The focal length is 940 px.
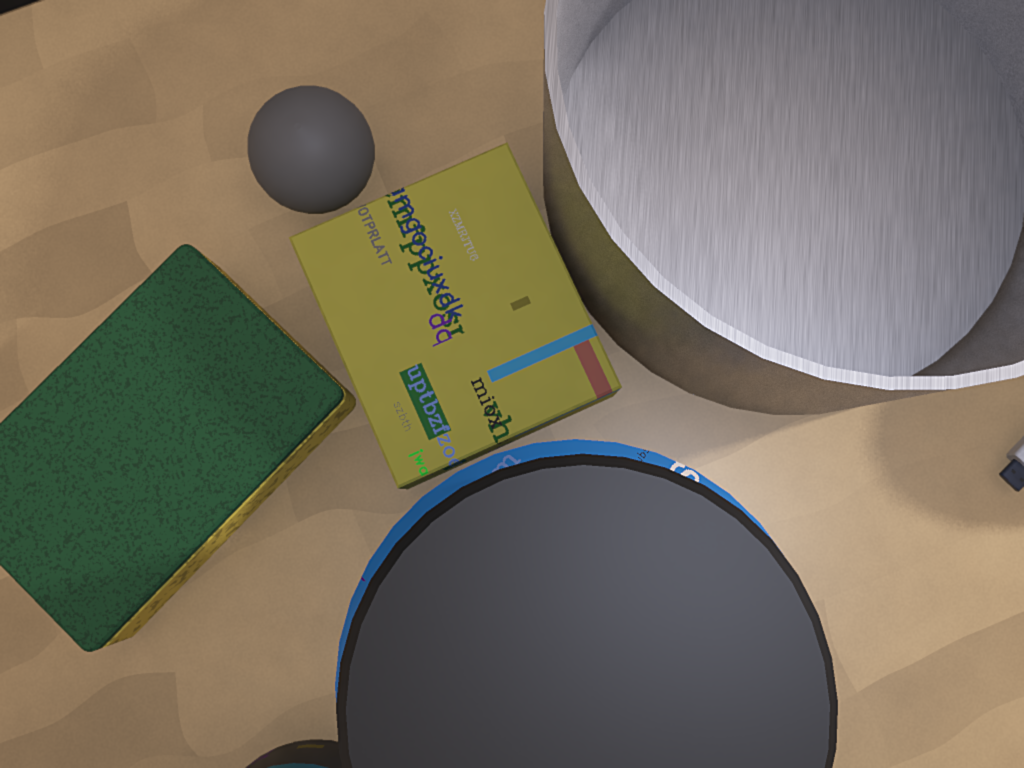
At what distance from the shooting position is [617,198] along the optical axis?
31.3cm

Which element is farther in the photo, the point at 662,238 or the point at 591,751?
the point at 662,238

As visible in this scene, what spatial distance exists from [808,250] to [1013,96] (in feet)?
0.286

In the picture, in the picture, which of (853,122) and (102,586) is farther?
(853,122)

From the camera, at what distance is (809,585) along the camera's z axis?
0.990ft

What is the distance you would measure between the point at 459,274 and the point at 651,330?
0.208 feet

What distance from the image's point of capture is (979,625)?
30.0 centimetres

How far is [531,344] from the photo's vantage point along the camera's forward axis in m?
0.282

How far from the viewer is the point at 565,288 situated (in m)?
0.284

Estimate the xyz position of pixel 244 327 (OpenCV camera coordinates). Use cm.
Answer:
(-8.1, -1.7, 28.3)

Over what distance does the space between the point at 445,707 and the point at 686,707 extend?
3.9 centimetres

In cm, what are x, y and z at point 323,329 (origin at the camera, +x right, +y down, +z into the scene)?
(-6.3, -1.8, 31.2)

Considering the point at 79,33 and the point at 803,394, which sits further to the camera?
the point at 79,33

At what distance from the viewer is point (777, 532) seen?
30.4 centimetres

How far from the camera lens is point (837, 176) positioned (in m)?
0.314

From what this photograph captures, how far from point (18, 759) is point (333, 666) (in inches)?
4.05

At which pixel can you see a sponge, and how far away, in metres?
(154, 447), 0.278 metres

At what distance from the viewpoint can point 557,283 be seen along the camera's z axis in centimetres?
28.4
